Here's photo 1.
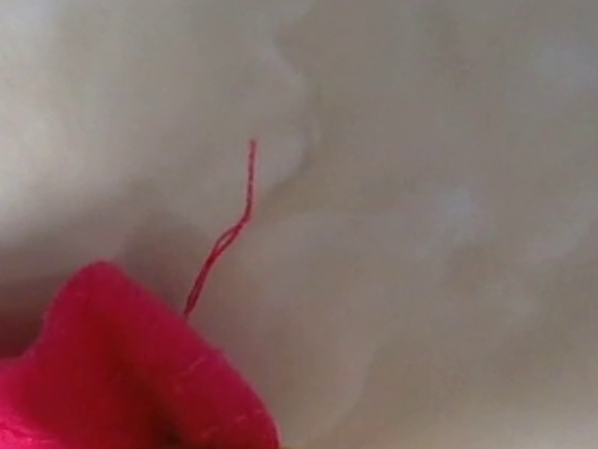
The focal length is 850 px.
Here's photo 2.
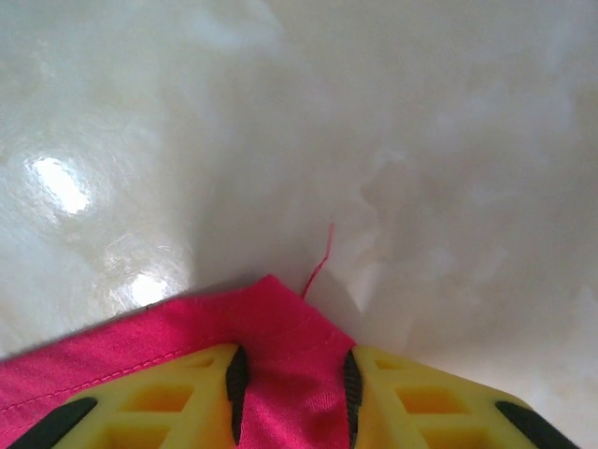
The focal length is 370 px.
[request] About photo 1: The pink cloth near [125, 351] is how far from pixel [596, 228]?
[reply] About 4.7 centimeters apart.
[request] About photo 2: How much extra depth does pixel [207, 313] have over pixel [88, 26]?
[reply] Roughly 2.0 centimeters.
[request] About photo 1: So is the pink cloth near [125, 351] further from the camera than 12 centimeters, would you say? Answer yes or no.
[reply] no
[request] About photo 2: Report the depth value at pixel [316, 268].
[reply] Its depth is about 8.5 centimeters.
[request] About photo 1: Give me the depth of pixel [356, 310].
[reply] 8.7 centimeters or so.
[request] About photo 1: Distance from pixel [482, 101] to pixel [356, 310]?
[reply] Estimated: 2.5 centimeters.
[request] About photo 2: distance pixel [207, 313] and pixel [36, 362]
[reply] Best guess: 5.1 centimeters.
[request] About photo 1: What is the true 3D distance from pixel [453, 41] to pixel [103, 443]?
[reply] roughly 5.2 centimeters
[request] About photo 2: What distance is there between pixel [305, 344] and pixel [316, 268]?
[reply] Estimated: 1.9 centimeters.
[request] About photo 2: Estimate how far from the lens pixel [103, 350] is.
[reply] Its depth is about 9.4 centimeters.
